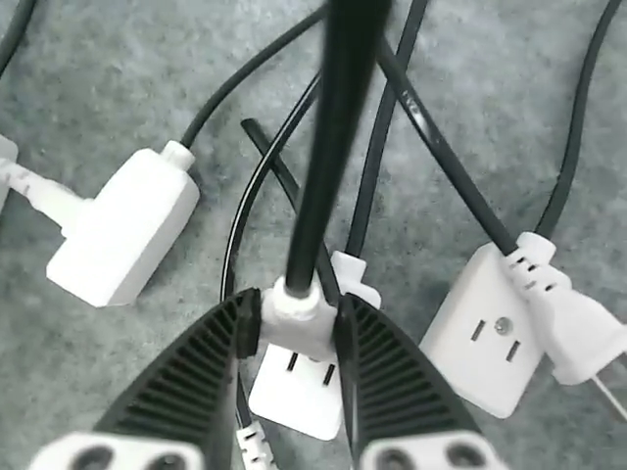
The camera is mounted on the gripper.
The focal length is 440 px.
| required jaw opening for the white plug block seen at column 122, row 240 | 1 in |
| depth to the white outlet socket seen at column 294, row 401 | 5 in |
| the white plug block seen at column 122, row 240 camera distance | 5 in |
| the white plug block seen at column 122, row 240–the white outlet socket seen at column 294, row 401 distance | 3 in |
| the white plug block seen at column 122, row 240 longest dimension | 2 in |
